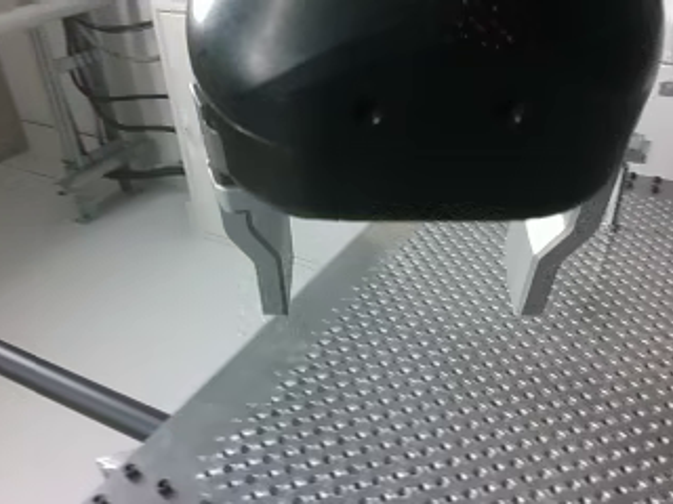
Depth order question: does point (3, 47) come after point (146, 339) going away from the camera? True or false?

True

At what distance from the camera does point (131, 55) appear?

2.10 m

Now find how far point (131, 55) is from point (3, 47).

0.55 m

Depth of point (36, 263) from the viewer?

2.02 m

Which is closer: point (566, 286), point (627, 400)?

Point (627, 400)

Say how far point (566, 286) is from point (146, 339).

1.30 m

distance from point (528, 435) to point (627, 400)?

0.09 m

